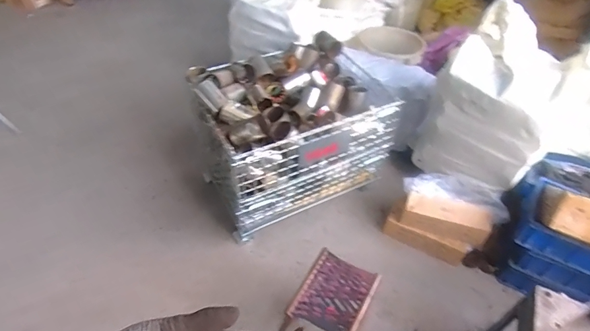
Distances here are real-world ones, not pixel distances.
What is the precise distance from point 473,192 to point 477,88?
0.47 m

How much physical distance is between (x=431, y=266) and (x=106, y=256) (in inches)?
61.64

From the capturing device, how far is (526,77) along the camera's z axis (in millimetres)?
1508

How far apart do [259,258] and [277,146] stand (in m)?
0.62

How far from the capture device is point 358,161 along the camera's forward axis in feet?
5.71

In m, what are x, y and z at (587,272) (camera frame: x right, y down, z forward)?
(1.165, 0.427, 1.468)

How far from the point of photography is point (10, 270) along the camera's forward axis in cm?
174.4

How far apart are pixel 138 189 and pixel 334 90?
1.15m

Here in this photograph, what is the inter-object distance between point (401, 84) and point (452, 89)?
0.42 meters

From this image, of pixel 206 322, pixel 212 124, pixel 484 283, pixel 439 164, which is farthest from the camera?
pixel 439 164

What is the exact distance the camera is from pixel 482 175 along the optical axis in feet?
5.75

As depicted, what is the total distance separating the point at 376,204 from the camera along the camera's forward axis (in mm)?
2081

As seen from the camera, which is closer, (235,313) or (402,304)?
(235,313)

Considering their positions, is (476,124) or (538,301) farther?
(476,124)

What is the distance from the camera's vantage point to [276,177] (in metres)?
1.52

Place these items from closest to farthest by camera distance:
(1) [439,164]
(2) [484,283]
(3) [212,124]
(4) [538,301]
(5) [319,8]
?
(4) [538,301]
(3) [212,124]
(2) [484,283]
(1) [439,164]
(5) [319,8]

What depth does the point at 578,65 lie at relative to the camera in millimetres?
1469

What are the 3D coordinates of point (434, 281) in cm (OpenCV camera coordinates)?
(67.2, 56.1, 177.5)

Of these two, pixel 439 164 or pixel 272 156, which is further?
pixel 439 164

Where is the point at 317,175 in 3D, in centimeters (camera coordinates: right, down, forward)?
(10.2, 4.3, 165.2)

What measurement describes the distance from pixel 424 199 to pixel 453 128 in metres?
0.36

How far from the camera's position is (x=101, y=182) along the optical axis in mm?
2005

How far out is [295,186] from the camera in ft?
5.35
